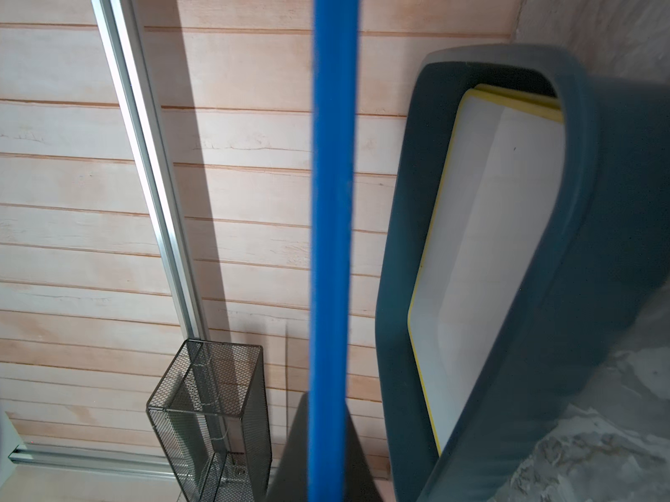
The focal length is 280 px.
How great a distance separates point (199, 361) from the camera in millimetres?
448

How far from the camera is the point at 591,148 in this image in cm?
9.2

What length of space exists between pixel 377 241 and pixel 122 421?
0.724 m

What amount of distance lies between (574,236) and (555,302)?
0.028 meters

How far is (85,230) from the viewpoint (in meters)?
0.424

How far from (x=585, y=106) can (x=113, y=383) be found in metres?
0.807

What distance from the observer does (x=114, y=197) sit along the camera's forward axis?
1.303 ft

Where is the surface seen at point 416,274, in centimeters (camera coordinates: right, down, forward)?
(10.9, 3.0, 39.0)

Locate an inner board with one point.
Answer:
(491,260)

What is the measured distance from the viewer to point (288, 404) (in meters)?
0.590

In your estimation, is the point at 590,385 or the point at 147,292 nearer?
the point at 590,385

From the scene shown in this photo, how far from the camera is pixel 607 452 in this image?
15.6cm

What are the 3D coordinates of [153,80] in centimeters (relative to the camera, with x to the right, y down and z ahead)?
(-21.6, -18.9, 32.3)

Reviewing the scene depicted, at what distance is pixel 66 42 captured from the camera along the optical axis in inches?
12.18

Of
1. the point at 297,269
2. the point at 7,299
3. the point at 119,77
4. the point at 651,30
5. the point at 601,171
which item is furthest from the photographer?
the point at 7,299

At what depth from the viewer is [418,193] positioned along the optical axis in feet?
1.120

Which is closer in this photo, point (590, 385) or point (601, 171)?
point (601, 171)

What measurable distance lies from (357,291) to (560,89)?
37.2cm
